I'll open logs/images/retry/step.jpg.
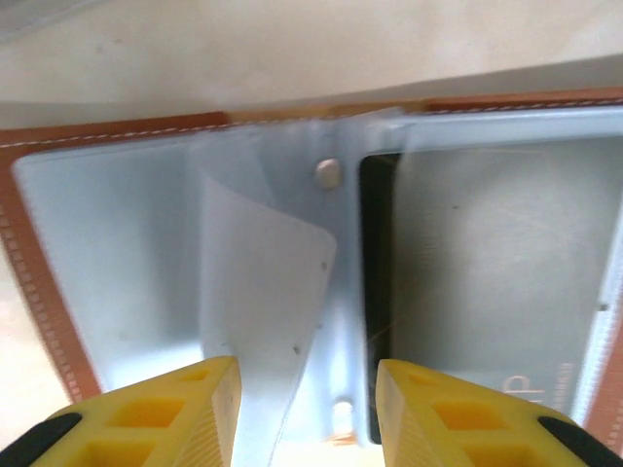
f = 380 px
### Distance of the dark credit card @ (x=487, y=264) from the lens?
9.2 centimetres.

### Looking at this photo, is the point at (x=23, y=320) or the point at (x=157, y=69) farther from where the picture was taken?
The point at (x=23, y=320).

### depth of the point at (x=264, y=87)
8.5 centimetres.

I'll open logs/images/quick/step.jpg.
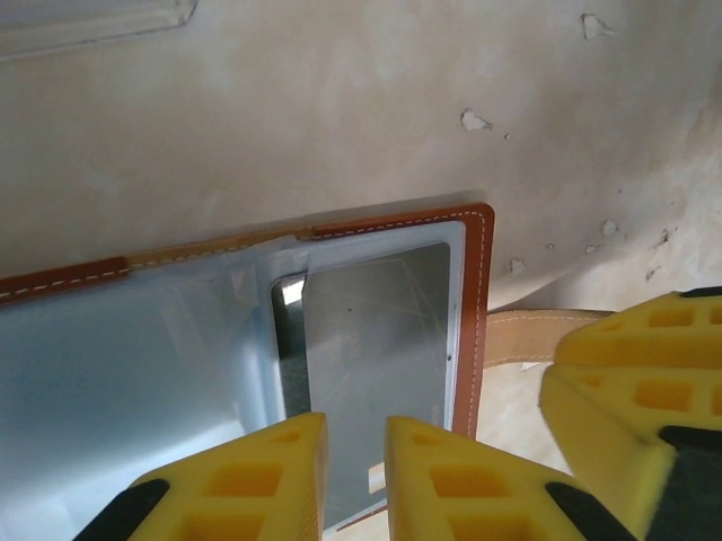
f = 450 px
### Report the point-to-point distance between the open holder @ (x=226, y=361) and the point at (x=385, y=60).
8.4 centimetres.

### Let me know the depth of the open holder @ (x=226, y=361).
10.8 centimetres.

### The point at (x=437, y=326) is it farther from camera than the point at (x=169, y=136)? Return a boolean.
True

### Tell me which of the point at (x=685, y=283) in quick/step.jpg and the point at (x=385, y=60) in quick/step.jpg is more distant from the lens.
The point at (x=685, y=283) in quick/step.jpg.

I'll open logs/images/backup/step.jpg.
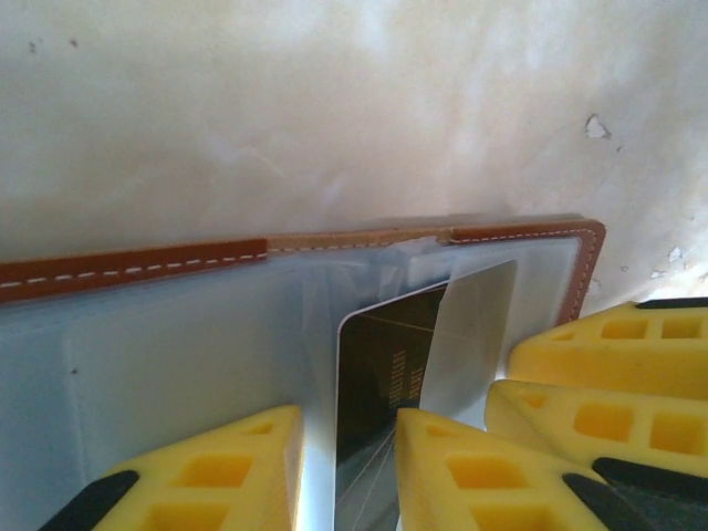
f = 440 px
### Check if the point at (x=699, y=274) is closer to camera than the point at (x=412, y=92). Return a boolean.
False

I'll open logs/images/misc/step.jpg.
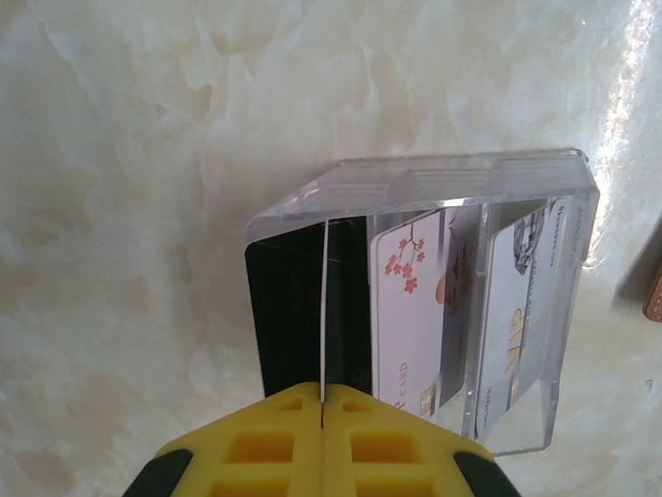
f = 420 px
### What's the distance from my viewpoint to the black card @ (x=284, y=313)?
12.3 centimetres.

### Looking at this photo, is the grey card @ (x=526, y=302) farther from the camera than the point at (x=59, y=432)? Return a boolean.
False

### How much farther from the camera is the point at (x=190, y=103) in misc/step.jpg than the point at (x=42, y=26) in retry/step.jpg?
8.3 centimetres.

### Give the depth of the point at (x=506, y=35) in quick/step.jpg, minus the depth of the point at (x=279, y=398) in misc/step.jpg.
4.2 centimetres.

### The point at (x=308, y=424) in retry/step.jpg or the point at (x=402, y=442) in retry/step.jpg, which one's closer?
The point at (x=402, y=442) in retry/step.jpg.

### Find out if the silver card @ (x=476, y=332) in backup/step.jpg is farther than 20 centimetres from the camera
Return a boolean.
False

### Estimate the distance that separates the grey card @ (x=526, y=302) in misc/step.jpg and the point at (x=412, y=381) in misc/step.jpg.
5.1 centimetres.

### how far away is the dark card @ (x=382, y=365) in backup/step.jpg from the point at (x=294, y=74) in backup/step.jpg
6.1 centimetres.

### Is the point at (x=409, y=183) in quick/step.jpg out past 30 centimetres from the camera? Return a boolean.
False

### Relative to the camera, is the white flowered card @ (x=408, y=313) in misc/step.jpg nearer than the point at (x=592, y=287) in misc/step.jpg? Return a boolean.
True

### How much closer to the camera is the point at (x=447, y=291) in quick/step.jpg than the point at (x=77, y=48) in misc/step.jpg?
2.6 centimetres.

